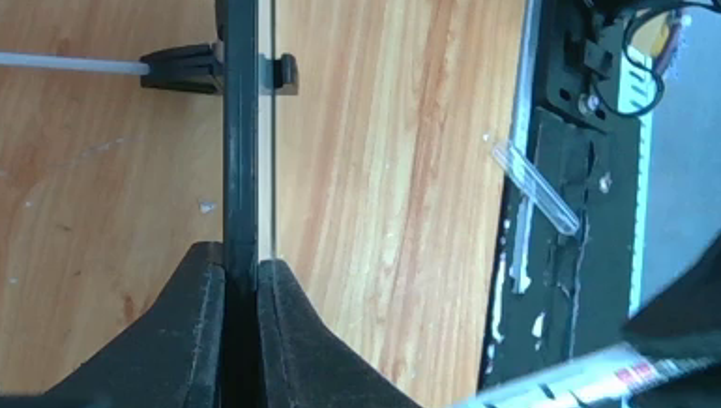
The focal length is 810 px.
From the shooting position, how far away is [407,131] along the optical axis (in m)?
0.426

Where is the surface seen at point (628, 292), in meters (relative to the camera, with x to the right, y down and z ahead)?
(0.164, 0.055, 0.535)

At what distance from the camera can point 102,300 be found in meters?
0.308

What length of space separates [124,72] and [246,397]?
0.231 meters

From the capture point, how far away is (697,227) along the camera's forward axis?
59.9cm

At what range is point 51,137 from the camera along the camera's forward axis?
299mm

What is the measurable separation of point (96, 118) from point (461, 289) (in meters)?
0.220

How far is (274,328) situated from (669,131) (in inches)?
21.19

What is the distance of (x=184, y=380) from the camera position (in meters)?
0.083

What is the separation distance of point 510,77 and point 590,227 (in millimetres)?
106

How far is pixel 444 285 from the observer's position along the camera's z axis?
43.5cm

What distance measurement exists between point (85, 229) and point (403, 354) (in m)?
0.178

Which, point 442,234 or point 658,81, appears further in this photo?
point 658,81

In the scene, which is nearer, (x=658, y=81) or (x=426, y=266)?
(x=426, y=266)

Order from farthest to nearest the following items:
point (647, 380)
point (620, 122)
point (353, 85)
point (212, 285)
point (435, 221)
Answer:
point (620, 122) → point (435, 221) → point (353, 85) → point (647, 380) → point (212, 285)

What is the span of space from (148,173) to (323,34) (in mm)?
119

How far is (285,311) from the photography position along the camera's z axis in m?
0.107

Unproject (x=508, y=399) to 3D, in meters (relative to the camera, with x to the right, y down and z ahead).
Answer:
(0.033, 0.044, 0.193)

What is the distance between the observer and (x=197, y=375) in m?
0.086

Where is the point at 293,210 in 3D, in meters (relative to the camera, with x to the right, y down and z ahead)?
(-0.032, 0.003, 0.374)

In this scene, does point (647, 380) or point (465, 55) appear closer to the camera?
point (647, 380)

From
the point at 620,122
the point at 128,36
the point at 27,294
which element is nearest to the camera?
the point at 27,294

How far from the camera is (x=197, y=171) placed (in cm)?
34.2
